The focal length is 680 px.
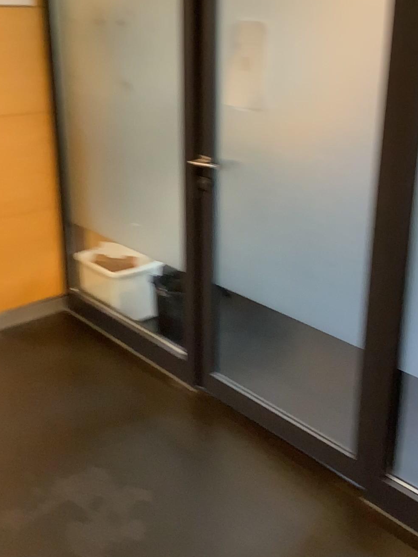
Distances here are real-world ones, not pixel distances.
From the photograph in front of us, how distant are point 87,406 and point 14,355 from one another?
631mm

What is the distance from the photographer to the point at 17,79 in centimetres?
320

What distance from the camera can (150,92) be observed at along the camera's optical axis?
9.35 ft

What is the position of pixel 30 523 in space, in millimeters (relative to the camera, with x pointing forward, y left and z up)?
(2219, 569, -779)

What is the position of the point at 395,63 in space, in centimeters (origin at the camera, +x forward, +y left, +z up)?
(178, -50, 58)

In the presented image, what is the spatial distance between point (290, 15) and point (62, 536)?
1.79m

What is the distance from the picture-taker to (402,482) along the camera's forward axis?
2236mm

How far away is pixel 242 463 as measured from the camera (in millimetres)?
2515

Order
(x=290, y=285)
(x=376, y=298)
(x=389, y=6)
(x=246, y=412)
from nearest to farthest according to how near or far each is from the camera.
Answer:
1. (x=389, y=6)
2. (x=376, y=298)
3. (x=290, y=285)
4. (x=246, y=412)

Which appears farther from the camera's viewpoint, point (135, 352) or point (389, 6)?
point (135, 352)

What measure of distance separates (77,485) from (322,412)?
991 millimetres

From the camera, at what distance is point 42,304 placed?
3.63 metres

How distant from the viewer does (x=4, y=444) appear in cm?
261

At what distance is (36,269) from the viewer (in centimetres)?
357

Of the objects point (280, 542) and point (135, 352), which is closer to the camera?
point (280, 542)

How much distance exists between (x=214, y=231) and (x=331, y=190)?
28.1 inches

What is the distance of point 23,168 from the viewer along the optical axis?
338cm

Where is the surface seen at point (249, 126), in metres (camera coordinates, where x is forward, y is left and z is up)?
(2.37, -0.14, 0.54)

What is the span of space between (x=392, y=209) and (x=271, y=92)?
0.61m

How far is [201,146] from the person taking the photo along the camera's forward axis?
246 cm

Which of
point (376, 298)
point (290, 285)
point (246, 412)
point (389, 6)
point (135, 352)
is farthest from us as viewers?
point (135, 352)

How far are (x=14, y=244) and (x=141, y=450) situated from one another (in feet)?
4.76
